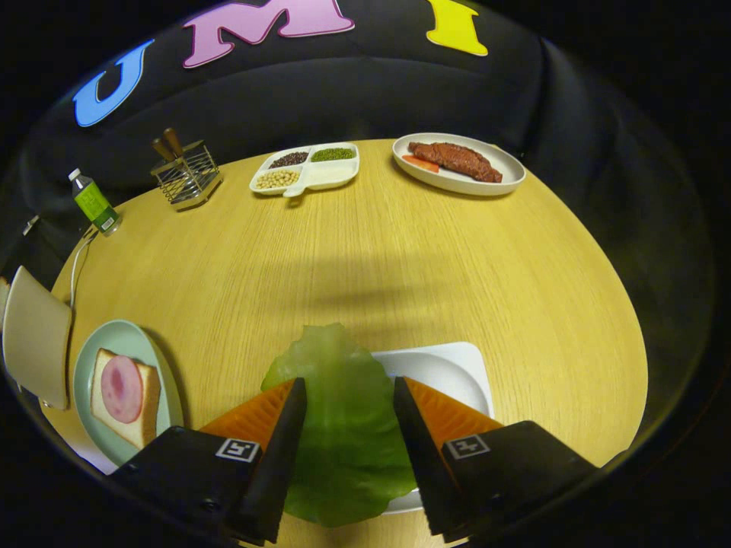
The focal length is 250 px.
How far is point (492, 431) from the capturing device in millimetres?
66

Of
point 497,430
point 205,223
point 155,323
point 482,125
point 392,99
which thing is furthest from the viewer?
point 482,125

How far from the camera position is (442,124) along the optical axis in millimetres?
479

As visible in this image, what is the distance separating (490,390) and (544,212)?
0.958 ft

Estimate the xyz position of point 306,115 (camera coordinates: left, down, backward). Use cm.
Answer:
(12.1, -40.0, -43.0)

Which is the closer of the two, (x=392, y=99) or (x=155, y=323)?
(x=155, y=323)

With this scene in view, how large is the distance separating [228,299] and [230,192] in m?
0.263

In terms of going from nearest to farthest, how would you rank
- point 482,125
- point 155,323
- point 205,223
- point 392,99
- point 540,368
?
point 540,368, point 155,323, point 205,223, point 392,99, point 482,125

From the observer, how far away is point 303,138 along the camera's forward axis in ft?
1.566

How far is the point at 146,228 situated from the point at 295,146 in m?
0.382

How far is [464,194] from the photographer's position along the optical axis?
1.003ft

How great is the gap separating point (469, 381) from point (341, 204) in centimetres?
26.4

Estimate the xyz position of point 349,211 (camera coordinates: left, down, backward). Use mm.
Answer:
(18, -86, -292)

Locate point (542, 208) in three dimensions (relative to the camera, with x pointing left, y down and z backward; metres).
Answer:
(-0.259, -0.113, -0.286)

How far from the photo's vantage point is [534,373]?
0.143 m

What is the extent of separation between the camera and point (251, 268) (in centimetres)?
23.8

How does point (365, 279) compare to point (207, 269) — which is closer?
point (365, 279)

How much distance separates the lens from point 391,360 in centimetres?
15.9

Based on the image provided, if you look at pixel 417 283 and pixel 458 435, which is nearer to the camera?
pixel 458 435

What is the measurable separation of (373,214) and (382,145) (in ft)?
0.831

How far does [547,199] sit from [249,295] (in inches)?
17.08

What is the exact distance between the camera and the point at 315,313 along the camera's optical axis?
198 mm

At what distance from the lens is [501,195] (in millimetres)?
303
